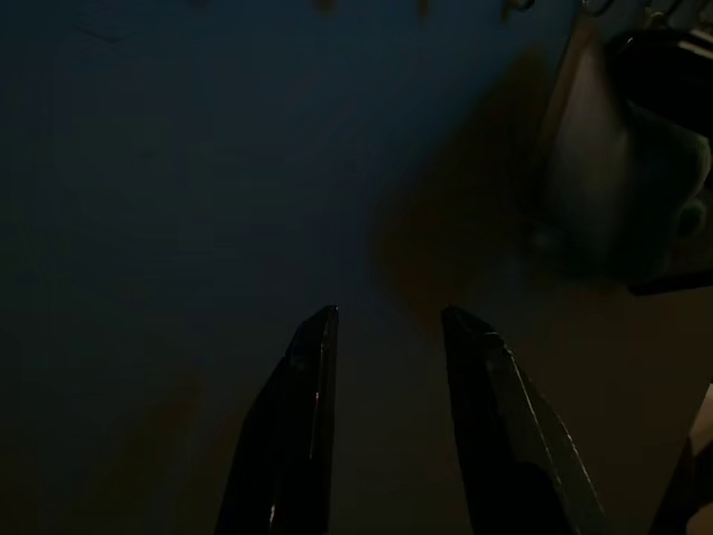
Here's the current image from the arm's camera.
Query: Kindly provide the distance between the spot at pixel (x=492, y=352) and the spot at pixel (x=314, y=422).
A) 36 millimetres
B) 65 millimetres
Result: A
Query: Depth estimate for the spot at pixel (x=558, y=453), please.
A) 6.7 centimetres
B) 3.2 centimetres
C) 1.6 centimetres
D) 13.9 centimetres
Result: A
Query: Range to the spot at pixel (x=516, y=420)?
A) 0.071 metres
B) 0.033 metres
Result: A
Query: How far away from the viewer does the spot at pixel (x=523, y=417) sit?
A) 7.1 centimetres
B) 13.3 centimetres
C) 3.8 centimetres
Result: A
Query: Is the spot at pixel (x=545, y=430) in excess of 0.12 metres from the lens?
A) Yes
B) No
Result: B
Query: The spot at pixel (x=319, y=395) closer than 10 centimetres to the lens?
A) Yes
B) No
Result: A
